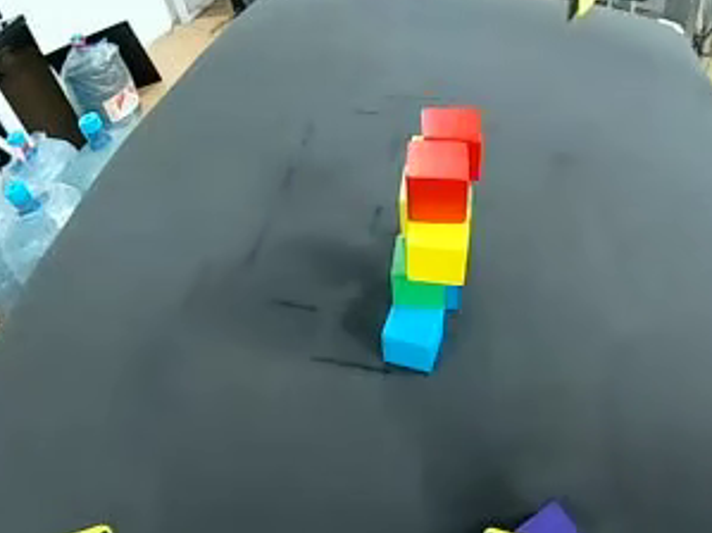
<question>Check: the spot at pixel [372, 120] nearer than 1000 millimetres to camera?</question>
<answer>Yes.</answer>
<question>whether the spot at pixel [98, 151] is farther from the viewer than the spot at pixel [634, 146]</question>
<answer>Yes.</answer>
<question>Relative to the camera, is the spot at pixel [155, 136] nearer than the spot at pixel [403, 350]?</question>
<answer>No.</answer>
